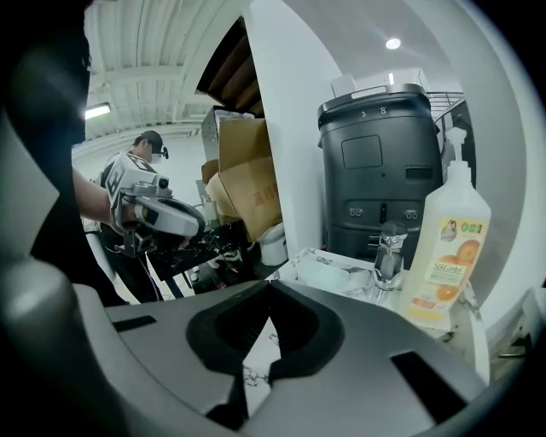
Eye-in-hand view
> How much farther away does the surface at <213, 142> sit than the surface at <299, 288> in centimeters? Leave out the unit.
122.9
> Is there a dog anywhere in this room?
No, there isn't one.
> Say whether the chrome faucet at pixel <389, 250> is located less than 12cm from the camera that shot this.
No.
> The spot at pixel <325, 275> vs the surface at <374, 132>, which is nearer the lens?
spot at pixel <325, 275>
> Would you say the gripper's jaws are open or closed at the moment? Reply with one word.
Closed
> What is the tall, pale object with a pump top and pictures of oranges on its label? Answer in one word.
Bottle
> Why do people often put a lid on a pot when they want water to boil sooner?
A lid traps heat and steam, so the water warms up faster.
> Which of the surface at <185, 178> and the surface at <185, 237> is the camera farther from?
surface at <185, 178>
